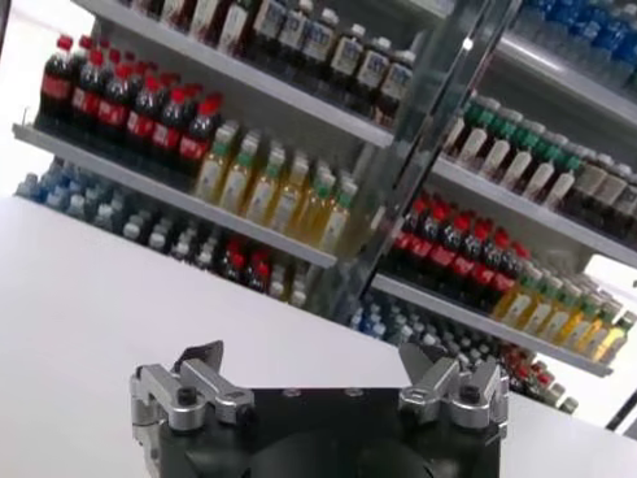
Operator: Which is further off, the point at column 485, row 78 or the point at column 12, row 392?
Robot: the point at column 485, row 78
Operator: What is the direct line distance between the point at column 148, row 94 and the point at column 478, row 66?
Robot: 0.79 m
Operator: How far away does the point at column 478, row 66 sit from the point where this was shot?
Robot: 0.99 m
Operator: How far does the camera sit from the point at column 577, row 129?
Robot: 1.52 m
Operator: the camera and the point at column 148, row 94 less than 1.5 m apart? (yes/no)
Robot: yes
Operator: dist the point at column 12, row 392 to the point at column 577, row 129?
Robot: 1.72 m
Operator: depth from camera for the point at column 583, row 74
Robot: 1.21 m
